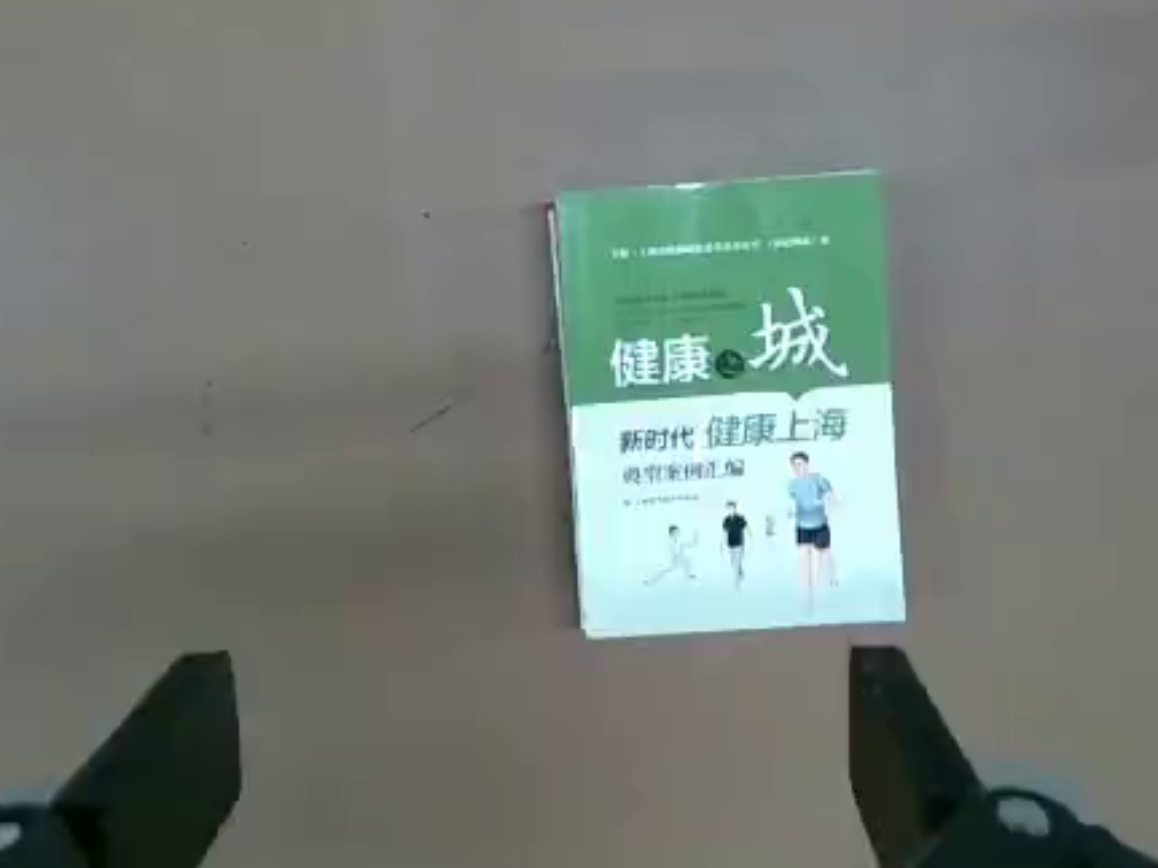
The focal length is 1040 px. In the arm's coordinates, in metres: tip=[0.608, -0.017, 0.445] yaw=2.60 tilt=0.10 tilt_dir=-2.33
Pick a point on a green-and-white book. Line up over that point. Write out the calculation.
Green-and-white book: pixel (729, 409)
Going straight down, the gripper lands at: (579, 378)
Error right in the image ≈ 0.079 m
Error up in the image ≈ -0.018 m
Image right, in the arm's axes = (cos(yaw), sin(yaw)) = (cos(2.60), sin(2.60)) = (-0.857, 0.516)
Image up, in the arm's axes = (-sin(yaw), cos(yaw)) = (-0.516, -0.857)
Move = error right * image right + error up * image up = 0.079 * (-0.857, 0.516) + (-0.018) * (-0.516, -0.857) = (-0.058, 0.056) m
Target = tip + move = (0.608, -0.017) + (-0.058, 0.056) = (0.550, 0.039) m
Length of the move = sqrt((-0.058)^2 + 0.056^2) = 0.081 m
Already lined up (within 0.02 m)? 0.081 >= 0.02, so no
